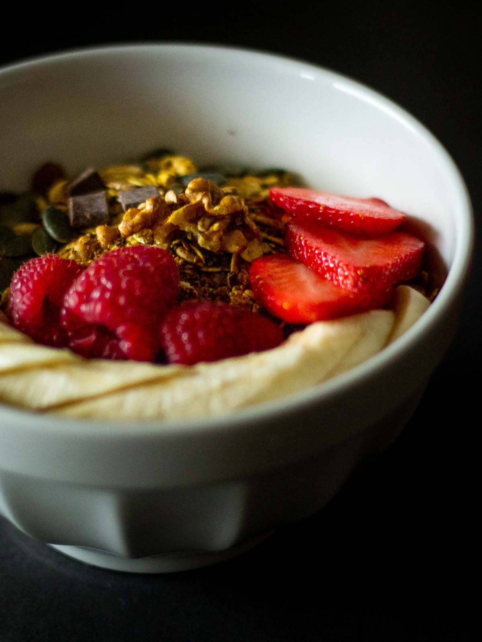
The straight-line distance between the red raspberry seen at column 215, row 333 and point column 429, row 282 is 6.0 centimeters.
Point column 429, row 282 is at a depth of 24.9 centimeters.
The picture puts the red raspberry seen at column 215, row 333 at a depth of 21.5 centimeters.
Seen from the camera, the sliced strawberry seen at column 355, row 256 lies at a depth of 24.1 centimeters.
